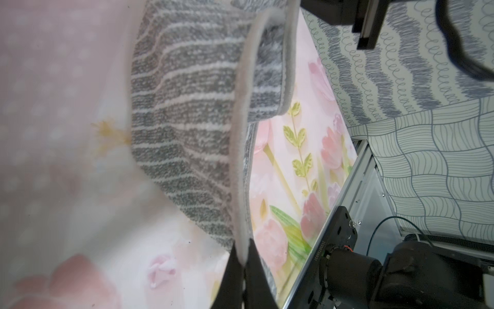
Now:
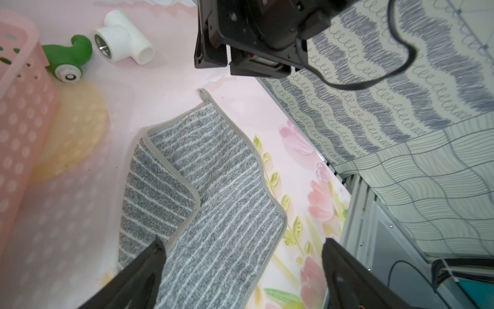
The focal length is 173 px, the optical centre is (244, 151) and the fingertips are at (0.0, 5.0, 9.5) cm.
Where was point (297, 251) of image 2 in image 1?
[304, 184]
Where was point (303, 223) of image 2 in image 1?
[314, 161]
